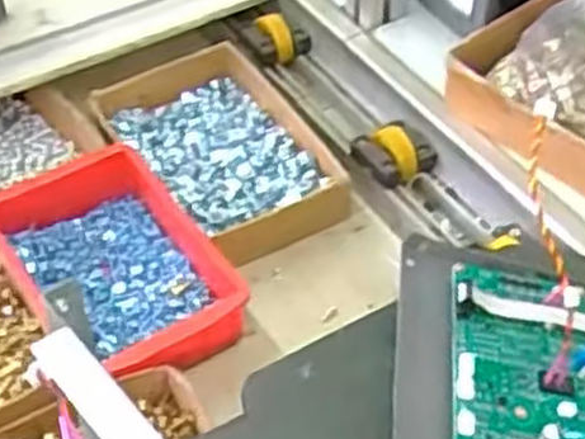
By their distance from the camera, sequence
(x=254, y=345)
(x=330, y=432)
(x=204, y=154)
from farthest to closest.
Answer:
(x=204, y=154) > (x=254, y=345) > (x=330, y=432)

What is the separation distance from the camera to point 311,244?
80.4 centimetres

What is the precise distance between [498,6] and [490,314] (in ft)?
1.076

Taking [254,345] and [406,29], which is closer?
[254,345]

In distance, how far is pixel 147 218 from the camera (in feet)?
2.627

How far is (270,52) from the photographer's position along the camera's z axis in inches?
35.81

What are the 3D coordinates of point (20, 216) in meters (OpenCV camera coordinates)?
(-0.211, -0.002, 0.774)

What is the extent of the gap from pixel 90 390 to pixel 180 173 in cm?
49.8

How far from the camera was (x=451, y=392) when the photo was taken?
55.5cm

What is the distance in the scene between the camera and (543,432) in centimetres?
53.8

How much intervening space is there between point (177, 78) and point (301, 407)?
1.300 ft

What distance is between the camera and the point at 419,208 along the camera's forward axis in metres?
0.807

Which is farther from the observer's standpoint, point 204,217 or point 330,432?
point 204,217

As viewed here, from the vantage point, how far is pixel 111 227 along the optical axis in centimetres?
80.2

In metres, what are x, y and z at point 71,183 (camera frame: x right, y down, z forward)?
(-0.177, -0.029, 0.798)

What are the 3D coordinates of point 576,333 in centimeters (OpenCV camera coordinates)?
(17.3, 6.9, 58.9)

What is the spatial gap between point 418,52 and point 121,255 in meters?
0.330

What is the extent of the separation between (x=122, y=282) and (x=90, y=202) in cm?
7.9

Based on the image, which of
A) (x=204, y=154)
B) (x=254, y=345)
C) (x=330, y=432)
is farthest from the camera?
(x=204, y=154)

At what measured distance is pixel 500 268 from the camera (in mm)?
625

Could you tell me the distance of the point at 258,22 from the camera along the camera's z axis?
913 mm

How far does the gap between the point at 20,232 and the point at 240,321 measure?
0.616 feet
